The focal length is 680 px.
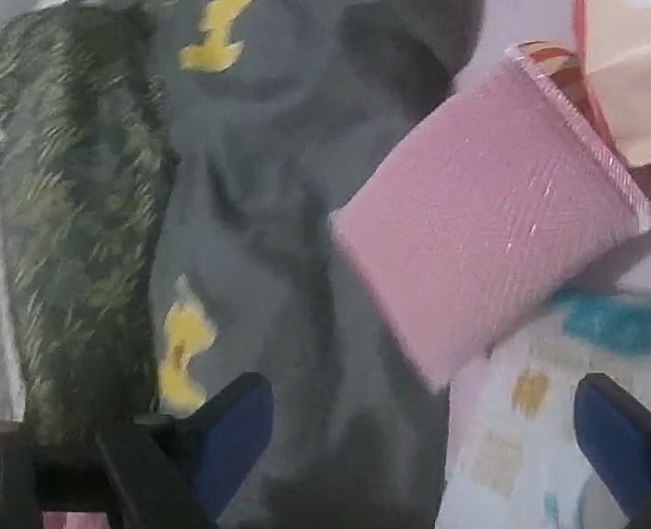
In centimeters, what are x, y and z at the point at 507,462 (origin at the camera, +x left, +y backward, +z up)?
(-6.3, -22.8, -7.1)

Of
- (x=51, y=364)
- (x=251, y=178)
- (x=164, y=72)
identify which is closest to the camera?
(x=251, y=178)

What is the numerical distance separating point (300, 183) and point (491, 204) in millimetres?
107

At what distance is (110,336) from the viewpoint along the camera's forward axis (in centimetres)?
44.1

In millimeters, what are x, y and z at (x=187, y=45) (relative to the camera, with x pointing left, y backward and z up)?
(86, -391, 130)

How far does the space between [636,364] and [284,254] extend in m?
0.17

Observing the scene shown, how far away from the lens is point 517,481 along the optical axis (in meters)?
0.22

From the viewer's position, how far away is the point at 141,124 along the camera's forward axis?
0.51m

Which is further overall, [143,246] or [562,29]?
[143,246]

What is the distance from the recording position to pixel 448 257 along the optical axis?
251mm

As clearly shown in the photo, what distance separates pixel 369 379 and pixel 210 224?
0.11m

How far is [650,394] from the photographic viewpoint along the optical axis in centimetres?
20.0

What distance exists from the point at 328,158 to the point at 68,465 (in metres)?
0.24

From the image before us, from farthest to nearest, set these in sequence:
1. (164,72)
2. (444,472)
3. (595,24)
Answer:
(164,72)
(444,472)
(595,24)

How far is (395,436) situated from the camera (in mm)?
289

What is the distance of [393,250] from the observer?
0.27 m

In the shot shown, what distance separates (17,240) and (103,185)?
78mm

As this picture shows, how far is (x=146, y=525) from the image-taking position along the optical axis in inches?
2.70

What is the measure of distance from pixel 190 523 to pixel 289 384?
0.23 metres

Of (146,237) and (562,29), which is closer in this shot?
(562,29)

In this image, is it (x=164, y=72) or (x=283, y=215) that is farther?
(x=164, y=72)

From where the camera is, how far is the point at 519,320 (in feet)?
0.80

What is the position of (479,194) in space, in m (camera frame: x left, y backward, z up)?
(-0.056, -0.242, 0.026)
